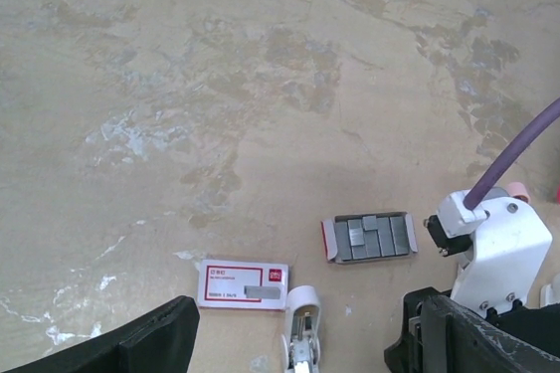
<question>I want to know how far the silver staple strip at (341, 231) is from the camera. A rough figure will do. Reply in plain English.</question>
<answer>Looks like 15 inches.</answer>
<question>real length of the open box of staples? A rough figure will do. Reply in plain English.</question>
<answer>I'd guess 3 inches.</answer>
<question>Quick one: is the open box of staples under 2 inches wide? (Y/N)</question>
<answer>Y</answer>
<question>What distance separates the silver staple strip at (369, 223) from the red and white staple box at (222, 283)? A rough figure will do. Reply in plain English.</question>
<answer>Around 5 inches, point to point.</answer>
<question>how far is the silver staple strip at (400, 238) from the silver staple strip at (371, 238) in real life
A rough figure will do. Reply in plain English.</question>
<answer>Just about 1 inch.</answer>
